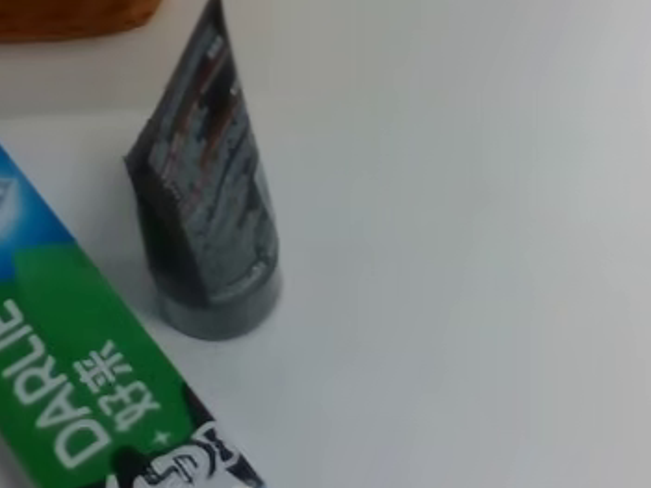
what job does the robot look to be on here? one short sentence It seems to be picking or sorting items on a white surface, though no grasp is visible yet.
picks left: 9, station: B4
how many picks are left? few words 9 picks left
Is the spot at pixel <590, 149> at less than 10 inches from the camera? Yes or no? no
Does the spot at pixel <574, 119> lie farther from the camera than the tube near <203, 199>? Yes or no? yes
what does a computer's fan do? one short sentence It moves air over the parts to keep them from overheating.
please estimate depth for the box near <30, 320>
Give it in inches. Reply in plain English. By my estimate, the box near <30, 320> is 14.8 inches from the camera.
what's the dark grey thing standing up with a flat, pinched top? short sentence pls It's a squeeze tube standing on its cap.
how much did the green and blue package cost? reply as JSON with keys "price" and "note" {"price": null, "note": "can't tell the price from the photo"}
